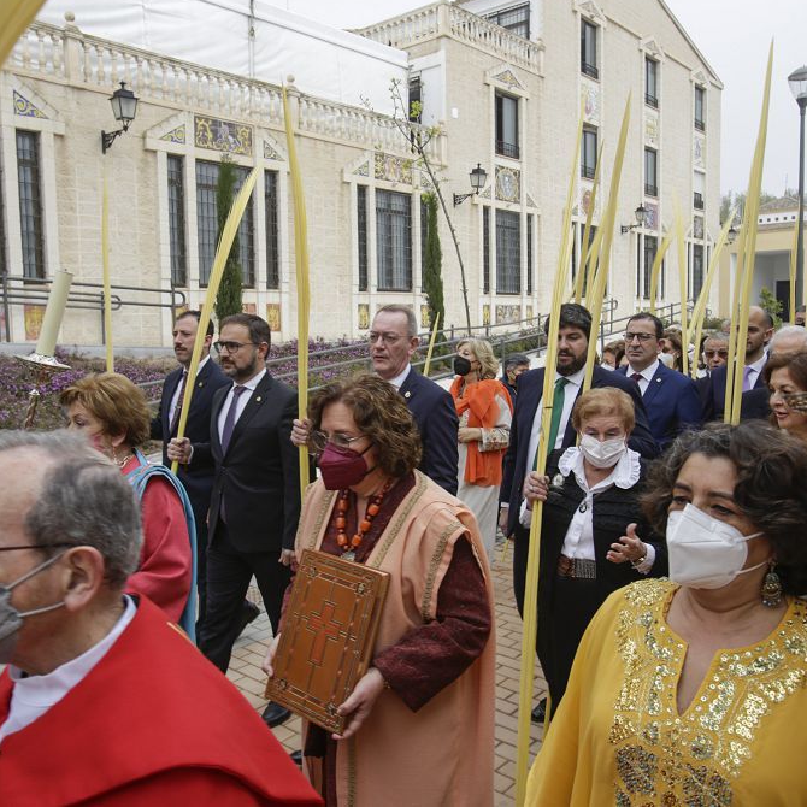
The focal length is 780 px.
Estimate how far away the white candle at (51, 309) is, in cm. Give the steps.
Edge pixels: (65, 270), (43, 356)
True size ≈ 40.3 cm
Size in pixels = sqrt((65 - 43)^2 + (356 - 270)^2) = 89 px
Depth = focal length * true size / size in pixels = 780 * 40.3 / 89 = 353.2 cm
